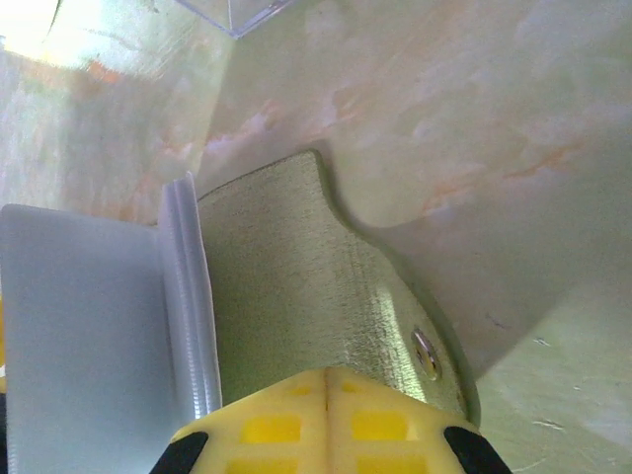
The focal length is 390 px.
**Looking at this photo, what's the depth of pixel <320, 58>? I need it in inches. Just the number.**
4.4

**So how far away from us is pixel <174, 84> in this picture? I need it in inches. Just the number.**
6.4

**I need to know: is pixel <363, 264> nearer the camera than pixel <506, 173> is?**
nope

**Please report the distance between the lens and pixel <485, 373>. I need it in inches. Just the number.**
3.3

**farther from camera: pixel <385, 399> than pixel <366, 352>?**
nope

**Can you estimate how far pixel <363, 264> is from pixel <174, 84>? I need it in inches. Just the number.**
4.8

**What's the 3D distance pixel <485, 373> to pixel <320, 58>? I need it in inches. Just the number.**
3.7

